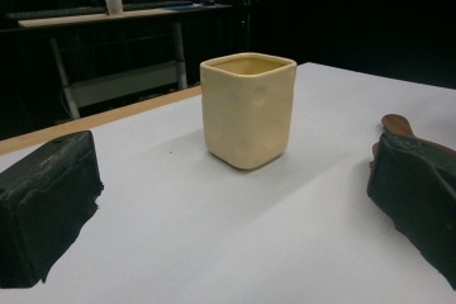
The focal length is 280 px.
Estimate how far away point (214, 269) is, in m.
0.204
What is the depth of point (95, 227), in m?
0.243
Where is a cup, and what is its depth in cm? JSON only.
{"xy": [247, 79], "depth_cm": 24.9}
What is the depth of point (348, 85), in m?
0.543
